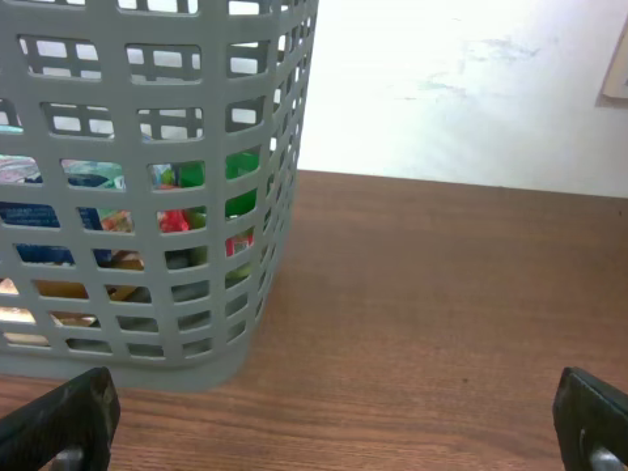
Operator: Kindly provide the distance between the point at (165, 318) and the point at (28, 21). Answer in mm.
Robot: 144mm
Operator: Tell me how far into the scene the point at (106, 284) sits, measured from the camera. Answer in mm.
Robot: 215mm
Operator: what is distance between the point at (285, 298) and the point at (157, 404)
Answer in mm.
Robot: 133mm
Operator: Now find how far the point at (106, 284) is from the point at (455, 343). Answer in mm.
Robot: 256mm
Operator: How far does the point at (28, 21) lie from the point of view of this shot? Answer in mm.
Robot: 143mm
Operator: What's the extra depth of the point at (285, 298) beyond the point at (165, 318)? Answer in mm.
Robot: 144mm
